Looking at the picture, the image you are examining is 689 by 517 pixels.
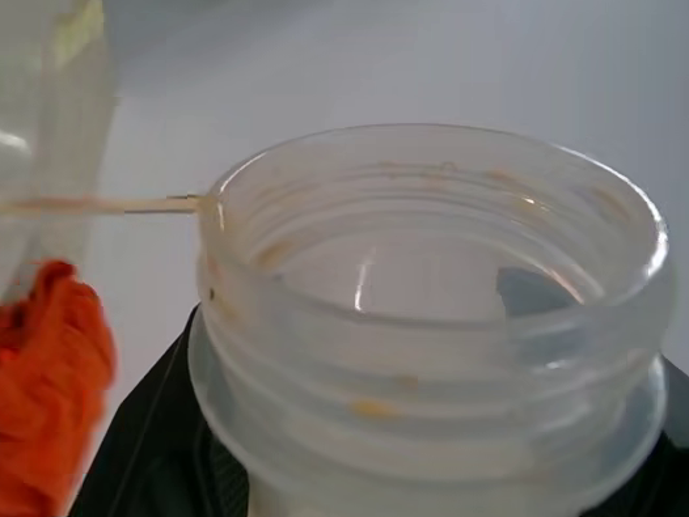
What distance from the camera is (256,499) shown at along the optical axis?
0.07 meters

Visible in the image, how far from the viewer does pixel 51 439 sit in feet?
1.32

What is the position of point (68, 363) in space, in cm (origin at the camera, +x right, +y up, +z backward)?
(-23.5, -9.0, -43.0)

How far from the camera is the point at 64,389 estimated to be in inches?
16.51

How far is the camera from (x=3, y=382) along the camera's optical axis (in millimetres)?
362

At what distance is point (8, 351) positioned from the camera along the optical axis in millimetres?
372

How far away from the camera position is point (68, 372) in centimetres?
42.8

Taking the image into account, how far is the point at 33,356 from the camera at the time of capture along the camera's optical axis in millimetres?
388

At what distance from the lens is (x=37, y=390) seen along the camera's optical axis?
0.39m

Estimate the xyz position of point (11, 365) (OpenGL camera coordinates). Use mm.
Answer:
(-245, -79, -368)

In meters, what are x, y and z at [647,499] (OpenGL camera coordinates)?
(0.039, -0.031, -0.067)

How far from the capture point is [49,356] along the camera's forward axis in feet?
1.33

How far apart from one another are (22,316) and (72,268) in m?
0.07
